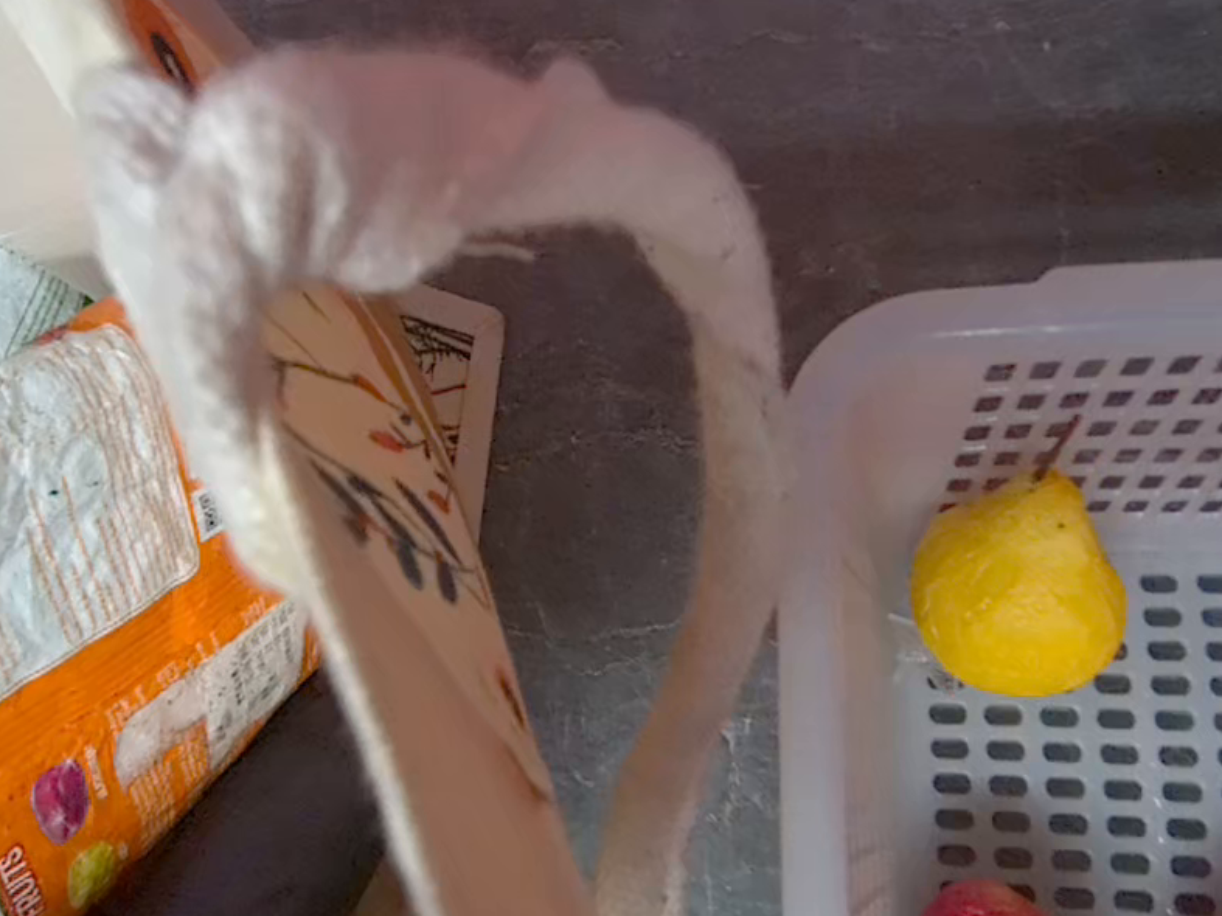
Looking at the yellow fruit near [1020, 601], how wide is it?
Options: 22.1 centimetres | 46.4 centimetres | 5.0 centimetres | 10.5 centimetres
5.0 centimetres

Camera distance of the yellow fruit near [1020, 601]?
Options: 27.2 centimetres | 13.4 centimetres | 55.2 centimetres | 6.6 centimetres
27.2 centimetres

